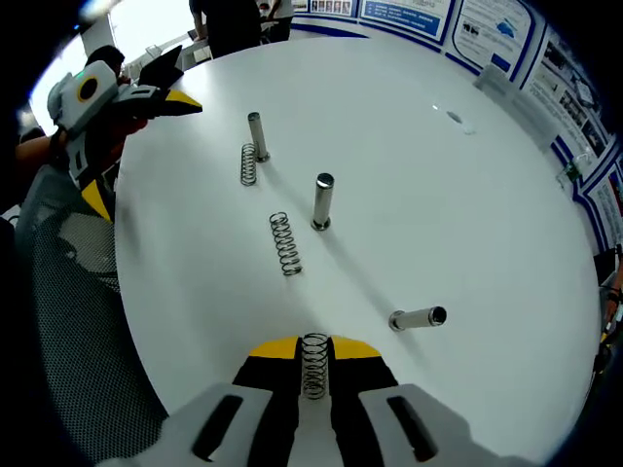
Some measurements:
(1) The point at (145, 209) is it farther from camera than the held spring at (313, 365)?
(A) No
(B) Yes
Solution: B
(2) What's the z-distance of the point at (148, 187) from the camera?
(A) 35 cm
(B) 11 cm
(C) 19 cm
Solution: C
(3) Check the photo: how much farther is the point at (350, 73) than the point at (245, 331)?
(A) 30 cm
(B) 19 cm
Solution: B
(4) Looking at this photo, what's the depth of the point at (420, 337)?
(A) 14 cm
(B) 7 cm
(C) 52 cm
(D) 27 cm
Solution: A
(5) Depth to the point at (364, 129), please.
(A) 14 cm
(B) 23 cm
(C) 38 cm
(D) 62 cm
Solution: B
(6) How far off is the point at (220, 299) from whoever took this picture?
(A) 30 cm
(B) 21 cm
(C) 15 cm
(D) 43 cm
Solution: C
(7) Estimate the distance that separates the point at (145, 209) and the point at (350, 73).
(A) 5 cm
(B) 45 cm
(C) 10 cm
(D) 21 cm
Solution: B
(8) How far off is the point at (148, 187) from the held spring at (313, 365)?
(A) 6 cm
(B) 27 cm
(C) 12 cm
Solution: B
